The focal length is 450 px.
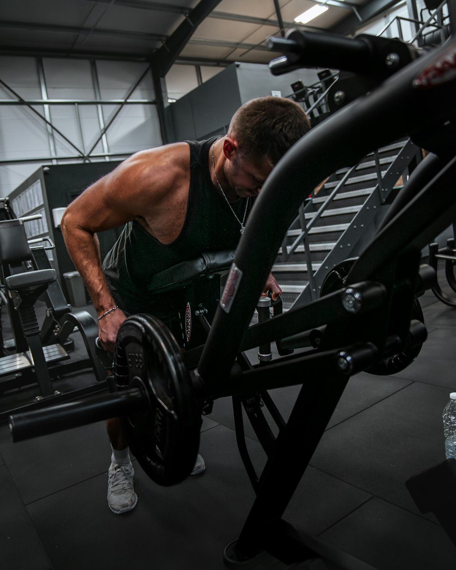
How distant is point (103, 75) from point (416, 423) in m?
10.8

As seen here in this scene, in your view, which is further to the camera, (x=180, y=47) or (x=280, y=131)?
(x=180, y=47)

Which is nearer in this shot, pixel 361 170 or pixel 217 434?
pixel 217 434

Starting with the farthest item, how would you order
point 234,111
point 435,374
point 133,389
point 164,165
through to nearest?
point 234,111
point 435,374
point 164,165
point 133,389

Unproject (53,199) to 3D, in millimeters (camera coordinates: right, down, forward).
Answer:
(-2911, -1416, 7480)

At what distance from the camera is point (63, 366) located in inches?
136

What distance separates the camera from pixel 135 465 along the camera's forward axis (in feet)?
6.82

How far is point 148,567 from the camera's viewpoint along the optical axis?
140cm

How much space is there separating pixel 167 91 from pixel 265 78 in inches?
128

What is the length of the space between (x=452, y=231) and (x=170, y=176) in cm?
559

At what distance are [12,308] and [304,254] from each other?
294 cm

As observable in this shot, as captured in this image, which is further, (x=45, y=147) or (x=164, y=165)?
(x=45, y=147)

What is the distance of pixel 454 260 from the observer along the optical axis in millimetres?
3520

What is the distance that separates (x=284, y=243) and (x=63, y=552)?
4.02m

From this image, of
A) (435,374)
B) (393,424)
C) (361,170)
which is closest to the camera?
(393,424)

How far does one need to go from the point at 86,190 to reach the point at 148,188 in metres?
0.26

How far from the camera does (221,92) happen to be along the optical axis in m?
9.03

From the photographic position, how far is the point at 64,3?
8.40 meters

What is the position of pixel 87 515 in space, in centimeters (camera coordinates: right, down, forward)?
(-54, 88, 172)

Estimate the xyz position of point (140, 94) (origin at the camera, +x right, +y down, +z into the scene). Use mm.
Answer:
(-2135, -4642, 10930)

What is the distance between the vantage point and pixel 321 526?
1.48 meters

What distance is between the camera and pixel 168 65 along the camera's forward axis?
10359 mm

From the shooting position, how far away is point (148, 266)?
1584mm
